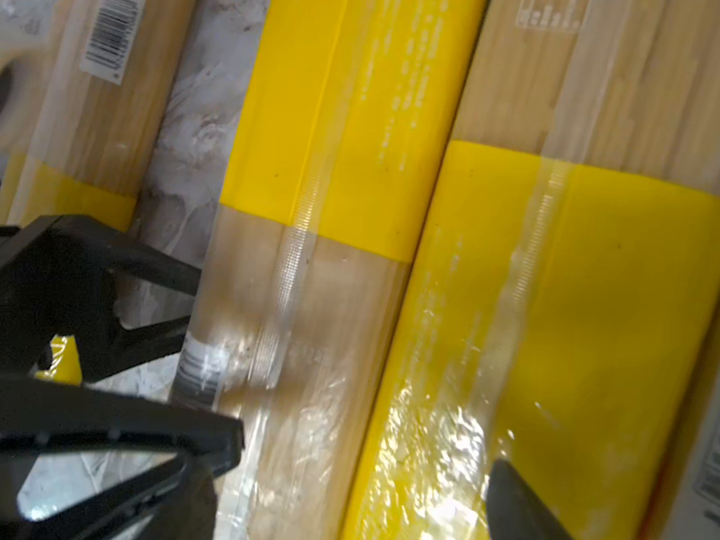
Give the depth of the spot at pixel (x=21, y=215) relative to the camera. 21.8 centimetres or so.
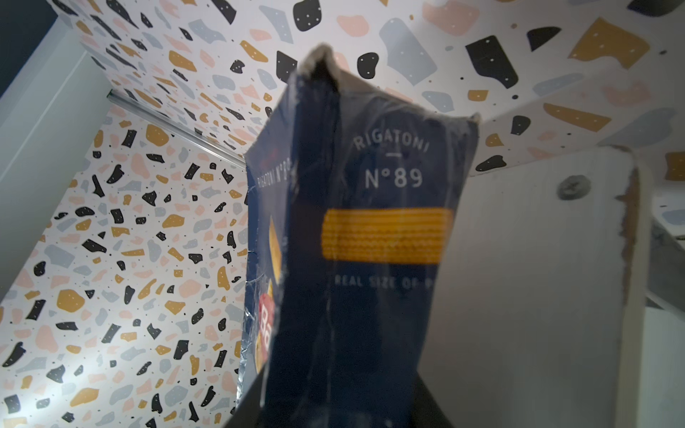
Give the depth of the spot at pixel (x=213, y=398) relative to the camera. 77.9 centimetres or so.
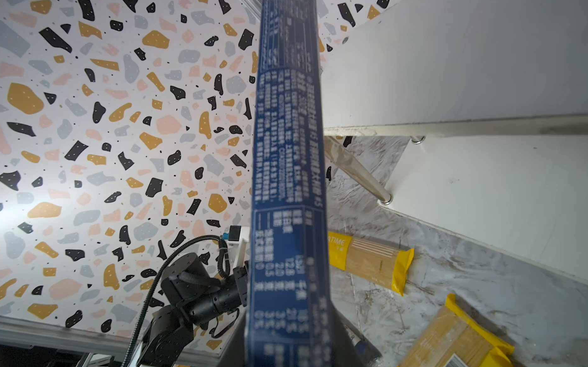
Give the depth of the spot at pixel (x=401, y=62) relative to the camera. 22.4 centimetres or so.
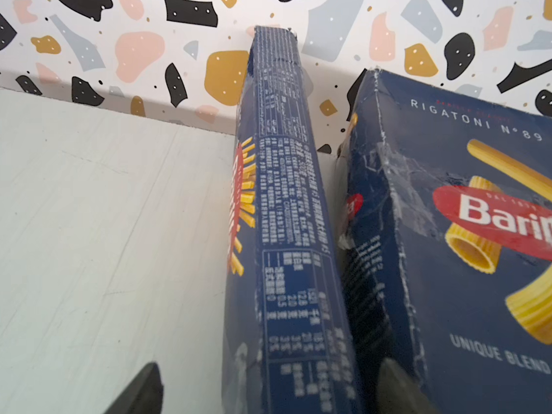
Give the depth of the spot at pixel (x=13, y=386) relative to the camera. 13.5 centimetres or so.
